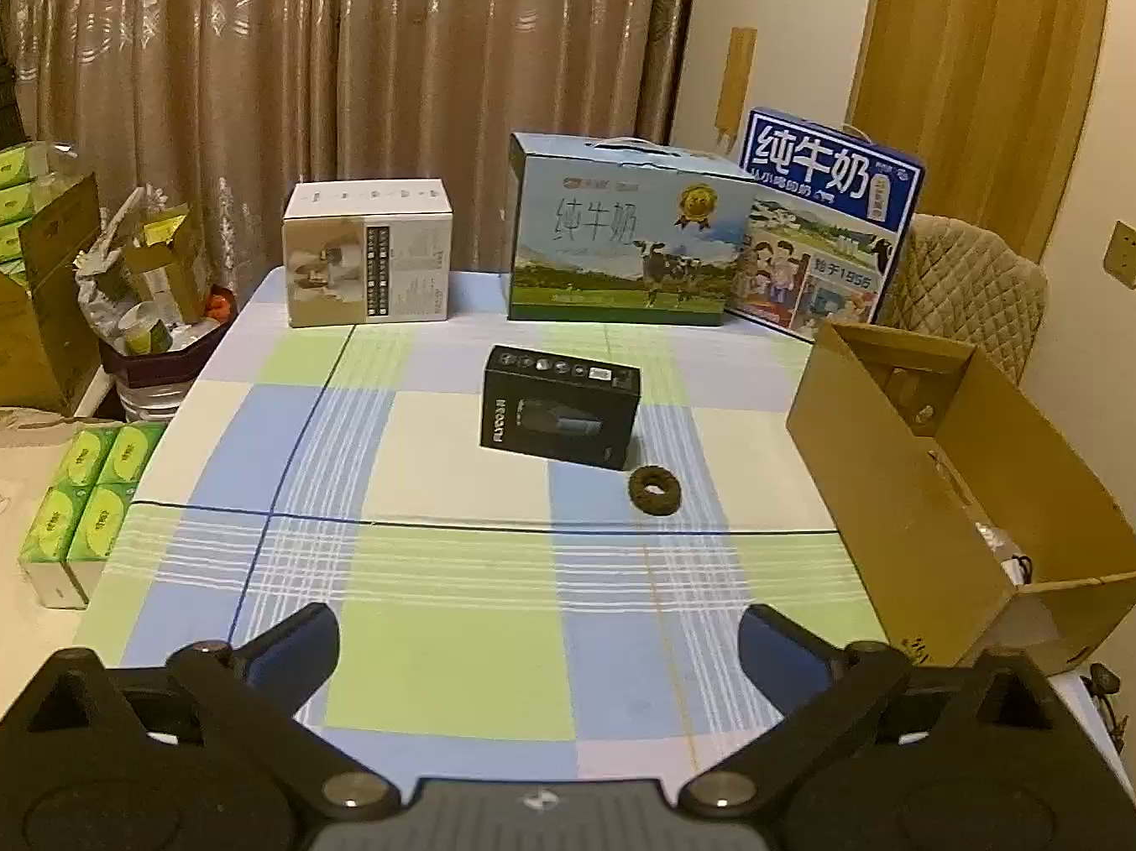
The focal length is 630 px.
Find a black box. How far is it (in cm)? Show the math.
Position in the image: (567, 408)
Endpoints: (483, 393), (633, 420)
Size in pixels = √((633 − 483)² + (420 − 393)²) = 152 px
Actual size ≈ 12.5 cm
Distance = focal length × actual size ÷ size in pixels = 630 × 12.5 ÷ 152 = 51.8 cm
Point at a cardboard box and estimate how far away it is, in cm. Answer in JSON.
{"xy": [917, 442], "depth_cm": 39.5}
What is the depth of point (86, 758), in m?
0.053
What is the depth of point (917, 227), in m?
0.752
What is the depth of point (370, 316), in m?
0.683
